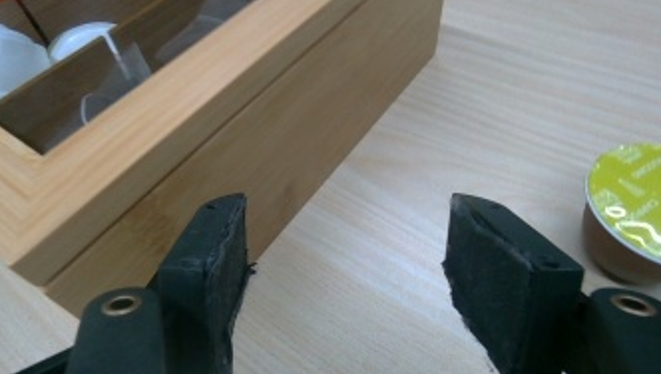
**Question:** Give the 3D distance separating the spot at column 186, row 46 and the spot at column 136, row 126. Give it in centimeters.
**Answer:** Roughly 9 cm in a straight line.

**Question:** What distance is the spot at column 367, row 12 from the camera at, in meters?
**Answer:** It's about 0.18 m away.

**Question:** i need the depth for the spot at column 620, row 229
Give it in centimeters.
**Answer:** Close to 15 cm.

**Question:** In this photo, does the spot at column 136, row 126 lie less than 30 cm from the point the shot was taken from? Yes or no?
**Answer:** Yes.

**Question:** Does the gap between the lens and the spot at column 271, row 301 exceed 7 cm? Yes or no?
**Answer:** Yes.

